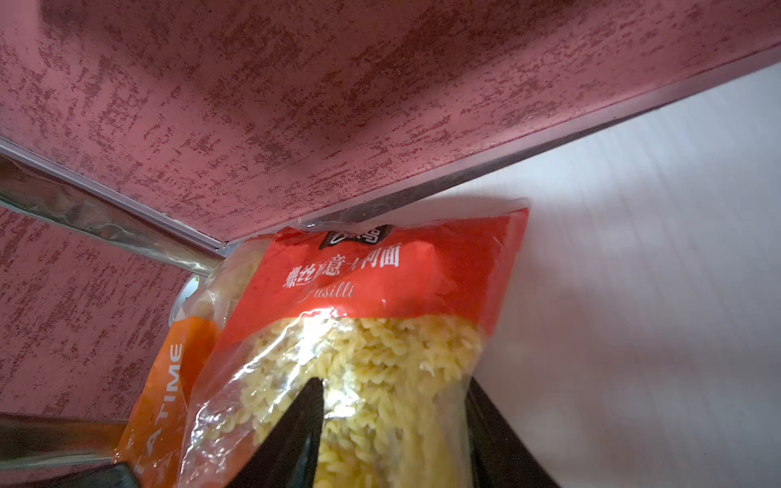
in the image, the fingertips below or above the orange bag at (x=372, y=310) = below
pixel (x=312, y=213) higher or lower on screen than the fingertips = higher
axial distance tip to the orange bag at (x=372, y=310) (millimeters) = 31
